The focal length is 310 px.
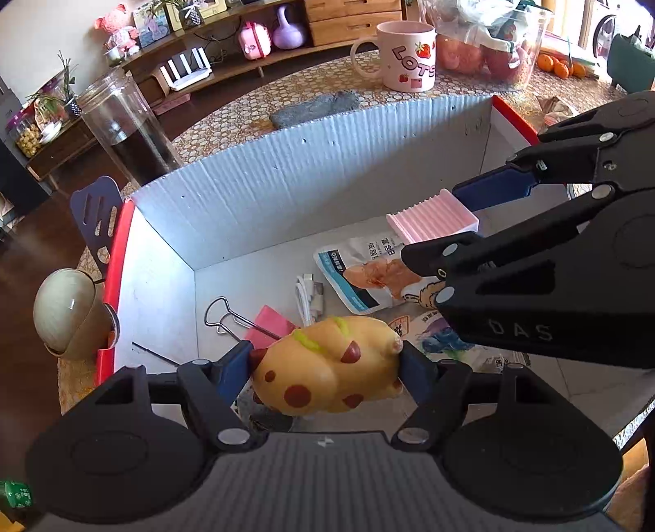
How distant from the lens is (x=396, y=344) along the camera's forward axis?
4.98 inches

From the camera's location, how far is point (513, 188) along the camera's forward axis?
131mm

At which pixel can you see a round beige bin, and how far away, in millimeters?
[65,311], 197 millimeters

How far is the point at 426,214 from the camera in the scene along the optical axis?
6.70 inches

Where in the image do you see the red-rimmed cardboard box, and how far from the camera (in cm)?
(286, 179), 20.8 cm

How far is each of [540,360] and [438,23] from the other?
1.435 ft

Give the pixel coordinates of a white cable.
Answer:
[309,295]

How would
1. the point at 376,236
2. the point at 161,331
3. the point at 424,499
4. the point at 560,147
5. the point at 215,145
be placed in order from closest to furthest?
the point at 424,499, the point at 560,147, the point at 161,331, the point at 376,236, the point at 215,145

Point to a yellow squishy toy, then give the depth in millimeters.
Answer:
[328, 368], 120 millimeters

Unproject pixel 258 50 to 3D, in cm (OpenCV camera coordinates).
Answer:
(-33.2, -113.4, 123.6)

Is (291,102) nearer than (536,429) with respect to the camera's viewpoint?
No

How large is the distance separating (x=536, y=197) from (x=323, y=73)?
0.41m

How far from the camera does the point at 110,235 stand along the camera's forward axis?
203 mm

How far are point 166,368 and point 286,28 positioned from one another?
5.386 ft

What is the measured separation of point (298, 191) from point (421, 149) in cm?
9.6

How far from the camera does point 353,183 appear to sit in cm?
22.2

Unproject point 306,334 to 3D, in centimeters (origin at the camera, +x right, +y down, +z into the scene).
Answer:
(-0.8, 2.6, 12.9)

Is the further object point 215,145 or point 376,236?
point 215,145

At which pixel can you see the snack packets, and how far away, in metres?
(360, 269), 0.224 metres

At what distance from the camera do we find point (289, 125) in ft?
1.12

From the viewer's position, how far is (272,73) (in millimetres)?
1458

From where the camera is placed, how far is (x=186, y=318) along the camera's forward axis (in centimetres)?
22.9
